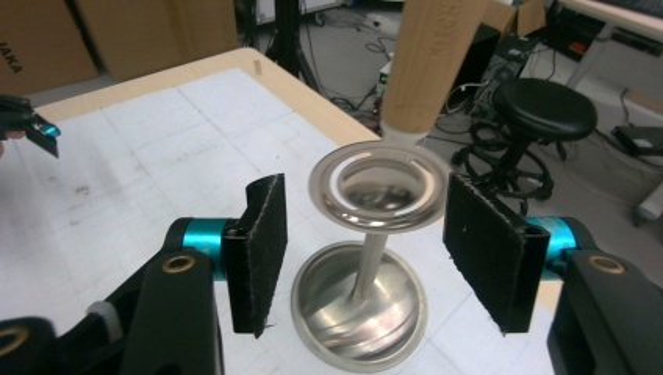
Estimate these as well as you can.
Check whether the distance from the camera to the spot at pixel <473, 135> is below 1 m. No.
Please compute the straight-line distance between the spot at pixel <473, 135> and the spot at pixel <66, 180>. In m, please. About 1.57 m.
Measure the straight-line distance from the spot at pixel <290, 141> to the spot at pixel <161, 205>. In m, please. About 0.21 m.
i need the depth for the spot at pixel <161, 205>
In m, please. About 0.44 m.
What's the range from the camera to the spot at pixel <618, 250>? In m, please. About 1.27 m.
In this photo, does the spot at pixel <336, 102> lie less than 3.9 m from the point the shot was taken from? Yes.
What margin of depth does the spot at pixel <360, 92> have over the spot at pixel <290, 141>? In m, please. About 1.30 m.
